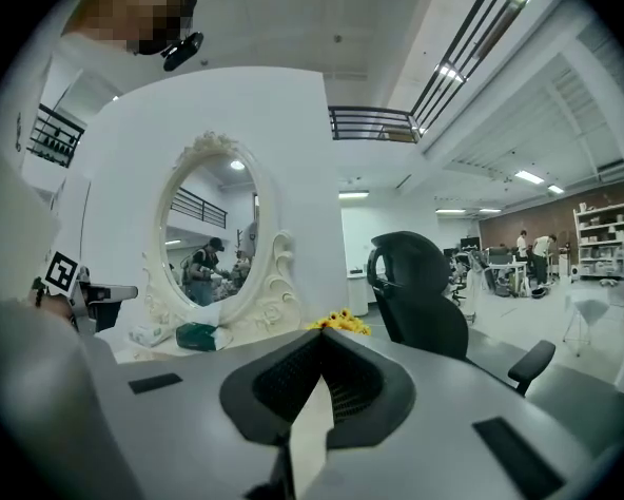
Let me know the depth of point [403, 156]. 2.1 meters
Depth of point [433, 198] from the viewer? 3.2 meters
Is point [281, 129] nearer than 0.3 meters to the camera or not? Nope
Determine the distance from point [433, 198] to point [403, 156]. 1.9 meters
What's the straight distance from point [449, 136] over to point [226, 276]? 2.8 meters
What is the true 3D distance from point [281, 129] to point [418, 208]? 3.7 meters
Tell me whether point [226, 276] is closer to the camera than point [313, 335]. Nope
